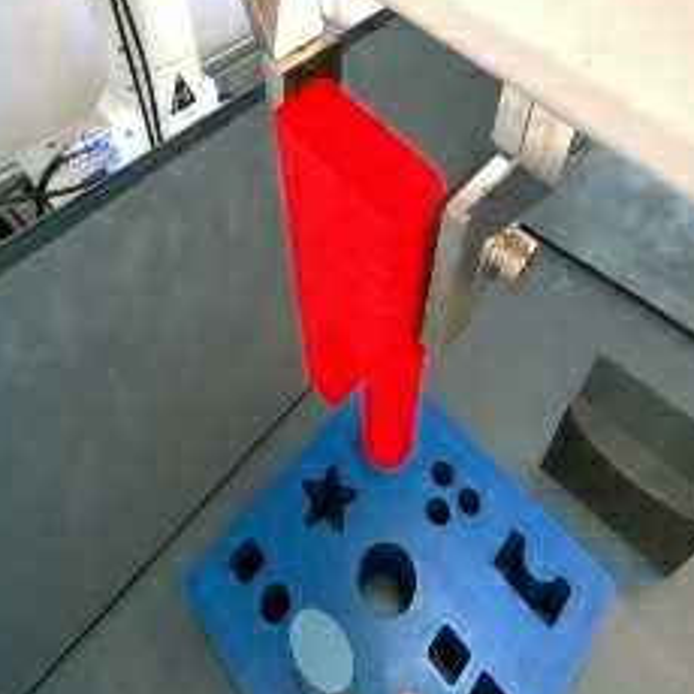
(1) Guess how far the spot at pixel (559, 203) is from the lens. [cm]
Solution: The camera is 59.4 cm from the spot at pixel (559, 203).
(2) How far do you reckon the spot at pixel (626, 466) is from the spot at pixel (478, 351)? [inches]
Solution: I get 6.4 in.
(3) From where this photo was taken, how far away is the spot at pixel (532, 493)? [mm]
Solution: That's 435 mm.
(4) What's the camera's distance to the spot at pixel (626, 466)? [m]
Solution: Roughly 0.441 m.
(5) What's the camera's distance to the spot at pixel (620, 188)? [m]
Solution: About 0.562 m.
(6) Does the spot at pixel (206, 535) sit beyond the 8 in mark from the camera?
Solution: Yes
